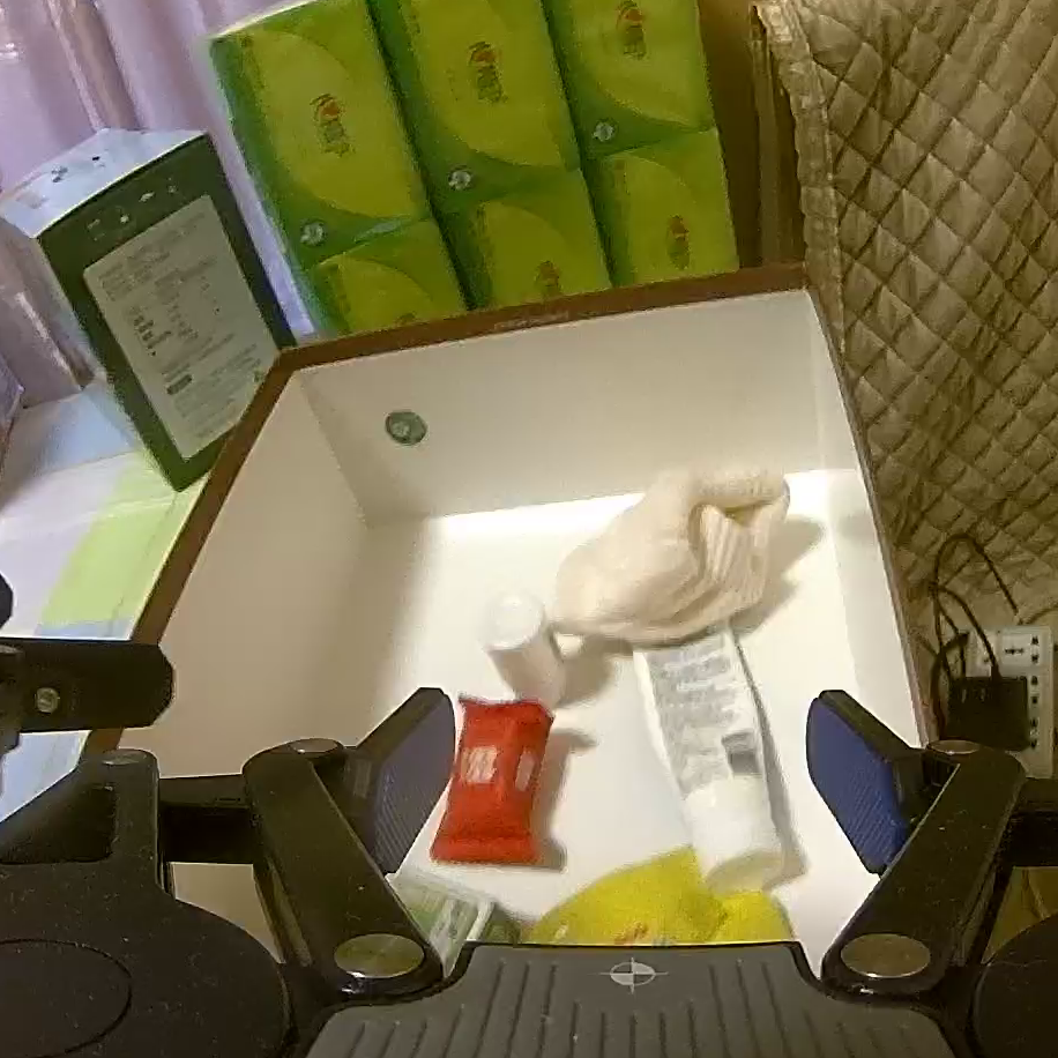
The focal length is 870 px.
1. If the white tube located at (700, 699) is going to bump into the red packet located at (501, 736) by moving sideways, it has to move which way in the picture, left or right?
left
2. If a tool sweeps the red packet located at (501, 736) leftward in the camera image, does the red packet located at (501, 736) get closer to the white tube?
no
